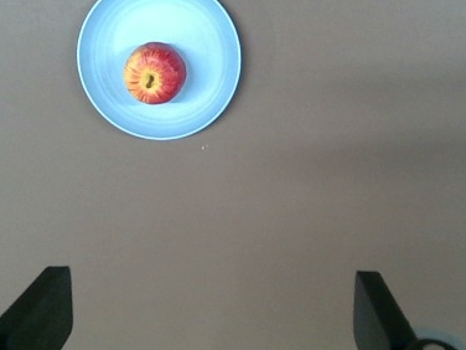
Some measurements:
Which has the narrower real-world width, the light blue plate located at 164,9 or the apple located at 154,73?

apple

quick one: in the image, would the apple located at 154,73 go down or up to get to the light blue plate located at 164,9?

up

